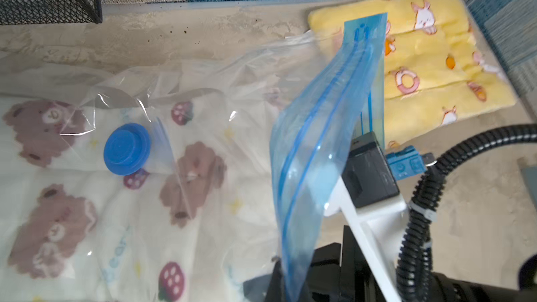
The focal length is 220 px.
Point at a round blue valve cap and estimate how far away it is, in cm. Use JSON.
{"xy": [126, 150], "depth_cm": 22.7}
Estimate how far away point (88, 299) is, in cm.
20.4
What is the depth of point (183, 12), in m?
0.37
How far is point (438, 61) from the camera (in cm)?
41.7
